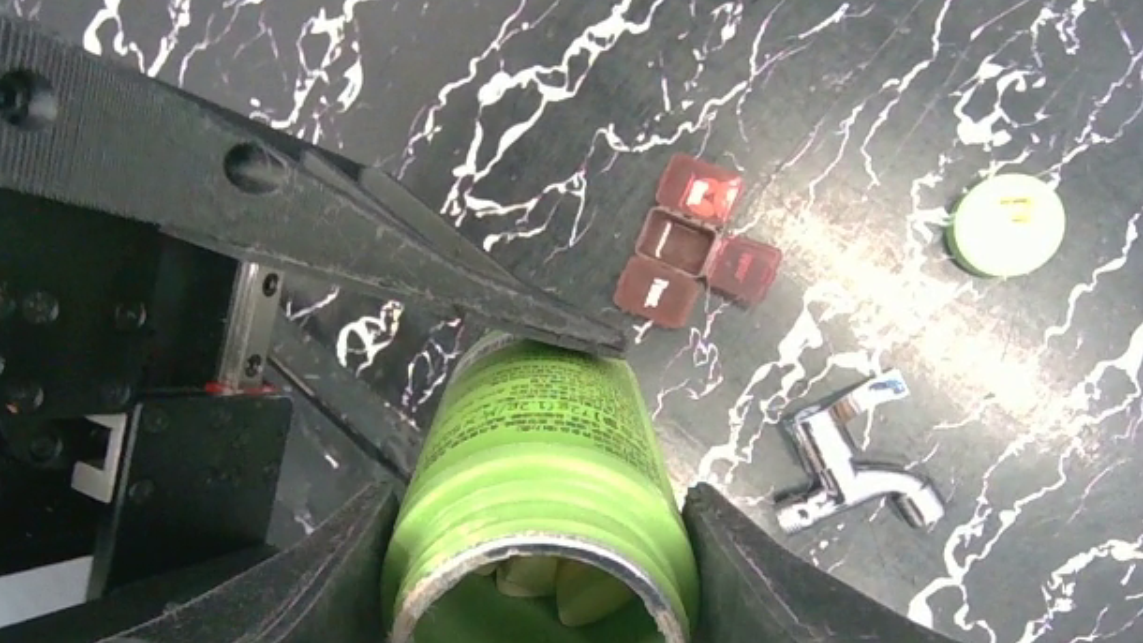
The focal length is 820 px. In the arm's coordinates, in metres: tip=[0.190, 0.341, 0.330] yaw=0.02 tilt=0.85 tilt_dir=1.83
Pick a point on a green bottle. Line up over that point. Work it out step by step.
Green bottle: at (542, 426)
Where the gripper would land: (541, 500)
Error right in the picture: about 0.004 m
Error up in the picture: about 0.015 m
Picture right, in the arm's axes = (cos(yaw), sin(yaw)) = (cos(0.02), sin(0.02)) = (1.000, 0.020)
Picture up, in the arm's axes = (-sin(yaw), cos(yaw)) = (-0.020, 1.000)
Move = error right * picture right + error up * picture up = 0.004 * (1.000, 0.020) + 0.015 * (-0.020, 1.000) = (0.004, 0.015) m
Goal = tip + move = (0.190, 0.341) + (0.004, 0.015) = (0.194, 0.356) m
Length of the move = sqrt(0.004^2 + 0.015^2) = 0.016 m
Lined up to begin with (within 0.02 m)? 0.016 < 0.02, so yes
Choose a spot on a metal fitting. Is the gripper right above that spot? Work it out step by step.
Metal fitting: at (853, 463)
Where the gripper would land: (541, 500)
Error right in the picture: about 0.088 m
Error up in the picture: about -0.032 m, after correcting for the viewing angle (in raw pixels, the point is above the landing spot)
Picture right, in the arm's axes = (cos(yaw), sin(yaw)) = (cos(0.02), sin(0.02)) = (1.000, 0.020)
Picture up, in the arm's axes = (-sin(yaw), cos(yaw)) = (-0.020, 1.000)
Move = error right * picture right + error up * picture up = 0.088 * (1.000, 0.020) + (-0.032) * (-0.020, 1.000) = (0.089, -0.030) m
Goal = tip + move = (0.190, 0.341) + (0.089, -0.030) = (0.279, 0.311) m
Length of the move = sqrt(0.089^2 + (-0.030)^2) = 0.094 m
Lined up (within 0.02 m)? 0.094 >= 0.02, so no
